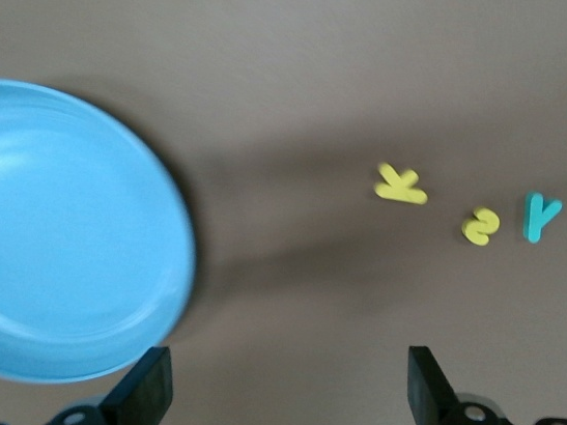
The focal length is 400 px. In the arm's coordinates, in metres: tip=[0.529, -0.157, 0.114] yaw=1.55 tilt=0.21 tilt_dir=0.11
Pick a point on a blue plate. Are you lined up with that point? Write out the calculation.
Blue plate: pixel (88, 253)
Going straight down, the gripper lands at: (295, 242)
Error right in the picture ≈ -0.138 m
Error up in the picture ≈ 0.001 m
Picture right, in the arm's axes = (cos(yaw), sin(yaw)) = (cos(1.55), sin(1.55)) = (0.021, 1.000)
Picture up, in the arm's axes = (-sin(yaw), cos(yaw)) = (-1.000, 0.021)
Move = error right × picture right + error up × picture up = -0.138 × (0.021, 1.000) + 0.001 × (-1.000, 0.021) = (-0.004, -0.138) m
Target = tip + move = (0.529, -0.157) + (-0.004, -0.138) = (0.525, -0.295) m
Length of the move = √((-0.004)² + (-0.138)²) = 0.138 m
Lined up (within 0.02 m)? 0.138 ≥ 0.02, so no
